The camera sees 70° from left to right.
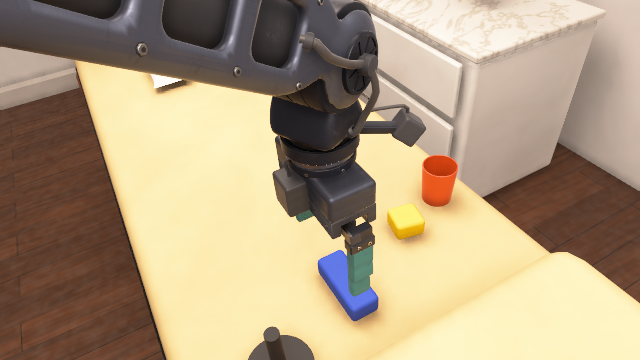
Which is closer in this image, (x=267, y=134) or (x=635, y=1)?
(x=267, y=134)

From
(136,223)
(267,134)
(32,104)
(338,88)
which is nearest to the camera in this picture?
(338,88)

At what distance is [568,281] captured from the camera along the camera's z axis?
2.013 feet

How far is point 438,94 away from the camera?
1728 millimetres

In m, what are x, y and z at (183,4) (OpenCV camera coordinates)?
(-0.061, -0.079, 0.206)

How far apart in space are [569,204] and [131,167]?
1782mm

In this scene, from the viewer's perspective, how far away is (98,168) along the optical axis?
2435 mm

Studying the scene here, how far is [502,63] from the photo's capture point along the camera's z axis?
1.60 metres

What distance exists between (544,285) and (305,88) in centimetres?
47.0

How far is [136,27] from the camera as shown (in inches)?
7.08

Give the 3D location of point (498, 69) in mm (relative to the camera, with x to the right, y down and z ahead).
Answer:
(622, -385, 1604)

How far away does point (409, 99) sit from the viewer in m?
1.92

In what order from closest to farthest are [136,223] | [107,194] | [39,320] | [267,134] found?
[136,223] → [267,134] → [39,320] → [107,194]

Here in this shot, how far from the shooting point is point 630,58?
1858 mm

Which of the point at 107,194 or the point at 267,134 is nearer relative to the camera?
the point at 267,134

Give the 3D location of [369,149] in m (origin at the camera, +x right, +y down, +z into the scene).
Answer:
(0.123, -0.076, 1.148)

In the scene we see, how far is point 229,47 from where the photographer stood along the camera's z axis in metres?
0.23

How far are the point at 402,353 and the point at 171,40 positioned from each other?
0.48 metres

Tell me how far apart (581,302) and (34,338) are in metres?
1.82

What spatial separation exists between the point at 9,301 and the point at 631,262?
7.965ft

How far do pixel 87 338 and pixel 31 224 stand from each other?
0.78 metres

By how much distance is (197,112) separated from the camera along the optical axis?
1.33 metres

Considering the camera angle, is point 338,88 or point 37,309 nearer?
point 338,88
